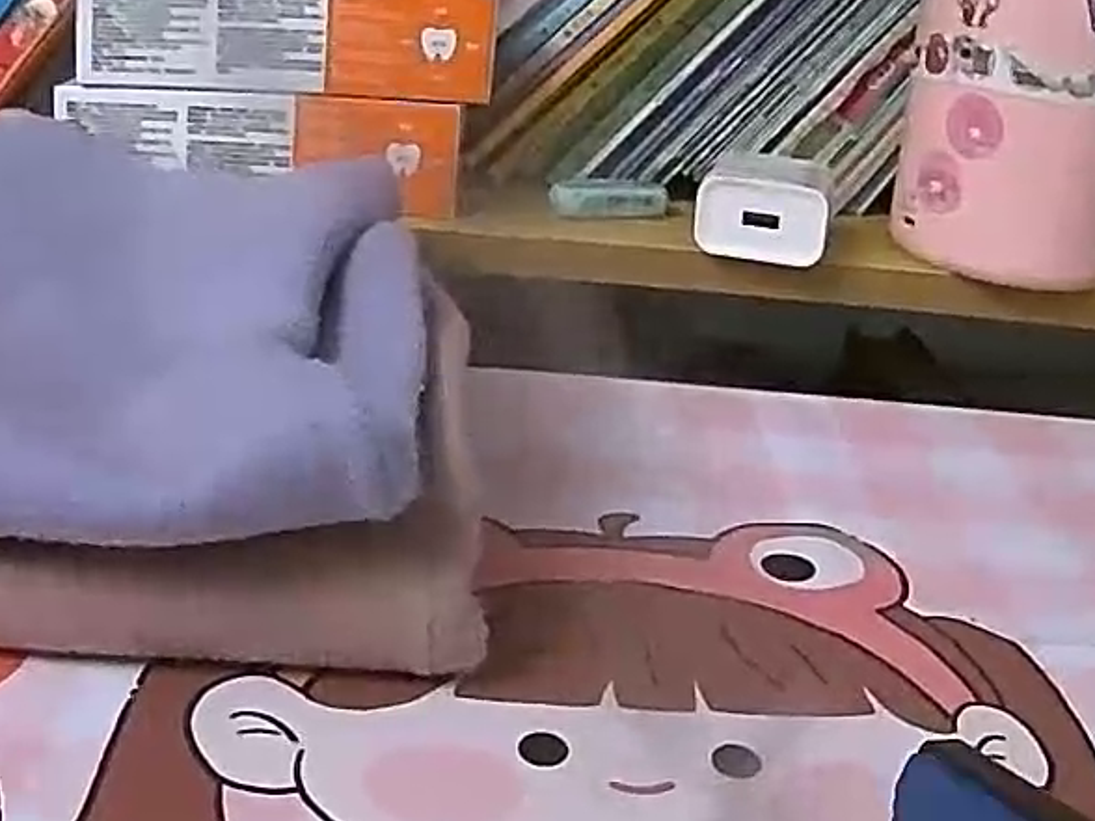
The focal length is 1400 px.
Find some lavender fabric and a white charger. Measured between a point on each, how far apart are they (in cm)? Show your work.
Lavender fabric: at (45, 337), depth: about 30.8 cm
White charger: at (760, 211), depth: about 45.6 cm
Difference across the image: about 20.4 cm
Depth difference = 45.6 - 30.8 = 14.8 cm
Straight-line distance = sqrt(difference across the image^2 + depth difference^2) = sqrt(20.4^2 + 14.8^2) = 25.2 cm
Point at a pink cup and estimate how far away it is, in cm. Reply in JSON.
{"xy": [1019, 144], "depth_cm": 43.6}
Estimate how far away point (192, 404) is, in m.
0.270
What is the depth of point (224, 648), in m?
0.282
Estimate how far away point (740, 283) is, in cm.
47.5
